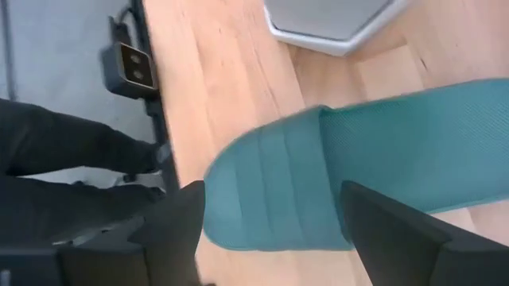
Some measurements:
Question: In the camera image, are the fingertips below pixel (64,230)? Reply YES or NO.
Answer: NO.

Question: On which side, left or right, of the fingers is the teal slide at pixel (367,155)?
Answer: right

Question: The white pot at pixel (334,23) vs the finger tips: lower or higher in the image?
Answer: Higher.

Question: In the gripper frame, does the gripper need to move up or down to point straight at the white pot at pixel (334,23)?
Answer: up

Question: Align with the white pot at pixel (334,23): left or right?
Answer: right

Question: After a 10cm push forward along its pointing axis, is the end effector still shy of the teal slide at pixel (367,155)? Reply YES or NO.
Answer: NO.

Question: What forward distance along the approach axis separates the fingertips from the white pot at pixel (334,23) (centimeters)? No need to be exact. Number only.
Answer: 10

